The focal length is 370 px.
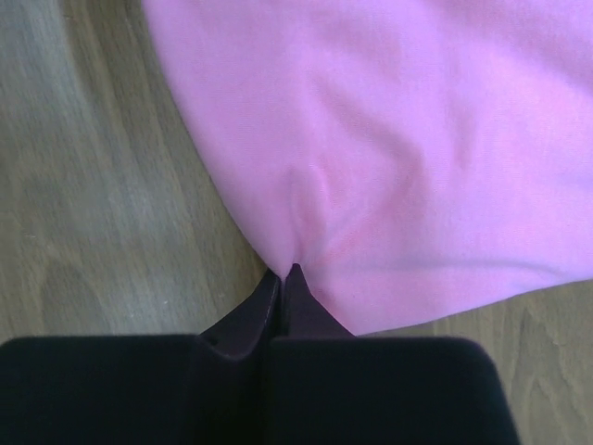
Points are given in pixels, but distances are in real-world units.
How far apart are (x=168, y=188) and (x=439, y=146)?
106mm

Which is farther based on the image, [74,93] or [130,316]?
[130,316]

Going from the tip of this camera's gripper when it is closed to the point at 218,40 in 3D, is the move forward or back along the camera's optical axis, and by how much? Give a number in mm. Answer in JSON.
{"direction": "back", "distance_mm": 19}

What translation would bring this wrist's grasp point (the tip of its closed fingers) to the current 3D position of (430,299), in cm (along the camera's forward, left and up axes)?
(1.1, -6.3, -1.4)

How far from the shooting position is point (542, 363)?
0.601 ft

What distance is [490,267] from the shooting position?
0.156 metres

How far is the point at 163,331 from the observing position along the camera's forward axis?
0.152 meters

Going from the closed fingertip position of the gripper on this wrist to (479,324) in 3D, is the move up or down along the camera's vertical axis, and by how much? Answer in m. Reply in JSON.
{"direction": "down", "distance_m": 0.028}

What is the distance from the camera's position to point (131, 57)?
0.421ft

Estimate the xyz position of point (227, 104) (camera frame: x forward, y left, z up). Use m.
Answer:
(0.136, 0.026, 0.045)

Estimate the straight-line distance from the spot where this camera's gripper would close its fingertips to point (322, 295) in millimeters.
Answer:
20

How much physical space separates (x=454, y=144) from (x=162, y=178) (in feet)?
0.373

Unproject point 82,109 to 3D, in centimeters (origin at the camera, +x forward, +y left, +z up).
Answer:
(13.0, 7.7, 4.1)

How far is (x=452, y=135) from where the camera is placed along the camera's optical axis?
0.142m

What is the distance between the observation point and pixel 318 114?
0.139 meters

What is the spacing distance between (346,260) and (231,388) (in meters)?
0.108

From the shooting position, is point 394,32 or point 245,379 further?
point 394,32

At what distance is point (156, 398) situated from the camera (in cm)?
3.1

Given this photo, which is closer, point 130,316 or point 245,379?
point 245,379

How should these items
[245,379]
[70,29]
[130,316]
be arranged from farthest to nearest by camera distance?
1. [130,316]
2. [70,29]
3. [245,379]

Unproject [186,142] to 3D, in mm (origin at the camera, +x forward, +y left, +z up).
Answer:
(137, 42, 31)

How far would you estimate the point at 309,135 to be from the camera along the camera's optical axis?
140 mm

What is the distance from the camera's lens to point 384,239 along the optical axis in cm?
15.2

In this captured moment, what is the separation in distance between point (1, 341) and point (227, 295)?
0.091 metres

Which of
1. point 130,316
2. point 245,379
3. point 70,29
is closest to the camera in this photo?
point 245,379

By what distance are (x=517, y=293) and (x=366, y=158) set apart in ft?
0.317

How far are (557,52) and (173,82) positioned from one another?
144mm
